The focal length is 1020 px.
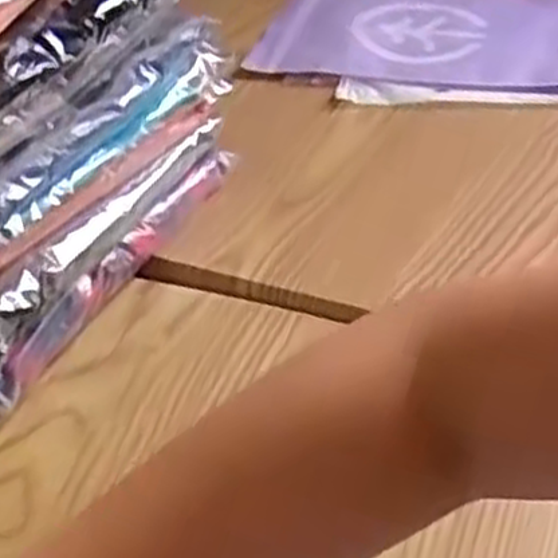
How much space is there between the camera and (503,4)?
97.6 cm

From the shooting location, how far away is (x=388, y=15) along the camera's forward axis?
96.3cm

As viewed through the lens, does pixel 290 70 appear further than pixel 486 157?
Yes

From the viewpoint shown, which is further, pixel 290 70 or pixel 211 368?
pixel 290 70

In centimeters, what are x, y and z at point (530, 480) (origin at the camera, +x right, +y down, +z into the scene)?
(8.8, 7.1, 35.1)

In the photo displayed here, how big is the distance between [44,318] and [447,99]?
0.41 metres

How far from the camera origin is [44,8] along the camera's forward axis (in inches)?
22.99

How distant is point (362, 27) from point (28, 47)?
0.44 m

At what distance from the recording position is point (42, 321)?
23.12 inches

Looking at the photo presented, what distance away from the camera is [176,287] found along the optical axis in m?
0.67

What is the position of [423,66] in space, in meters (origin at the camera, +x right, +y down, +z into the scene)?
(0.125, -0.184, 0.889)

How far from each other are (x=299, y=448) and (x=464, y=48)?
0.64 meters

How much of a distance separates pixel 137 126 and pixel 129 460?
0.696 feet

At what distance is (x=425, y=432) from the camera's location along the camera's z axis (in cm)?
34.3

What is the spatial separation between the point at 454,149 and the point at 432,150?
0.02 meters

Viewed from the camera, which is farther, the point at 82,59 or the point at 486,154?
the point at 486,154

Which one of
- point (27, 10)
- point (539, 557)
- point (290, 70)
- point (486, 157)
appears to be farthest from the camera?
point (290, 70)

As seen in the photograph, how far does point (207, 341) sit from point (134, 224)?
0.313 feet

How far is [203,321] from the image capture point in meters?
0.65

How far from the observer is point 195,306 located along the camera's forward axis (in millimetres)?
654

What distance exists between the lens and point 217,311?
25.70 inches

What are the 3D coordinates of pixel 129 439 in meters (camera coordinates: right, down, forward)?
(-0.083, 0.089, 0.569)

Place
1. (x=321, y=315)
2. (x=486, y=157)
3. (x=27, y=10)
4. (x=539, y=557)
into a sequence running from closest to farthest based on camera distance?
(x=539, y=557), (x=27, y=10), (x=321, y=315), (x=486, y=157)
